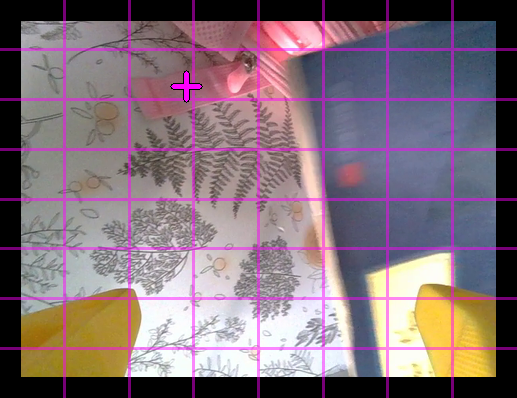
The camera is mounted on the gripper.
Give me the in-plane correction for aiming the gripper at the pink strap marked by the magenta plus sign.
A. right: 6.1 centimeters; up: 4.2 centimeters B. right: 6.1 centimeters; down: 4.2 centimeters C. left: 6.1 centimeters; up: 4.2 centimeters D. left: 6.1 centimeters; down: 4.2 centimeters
C
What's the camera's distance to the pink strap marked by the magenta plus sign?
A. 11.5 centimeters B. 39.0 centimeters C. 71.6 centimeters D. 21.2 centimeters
D
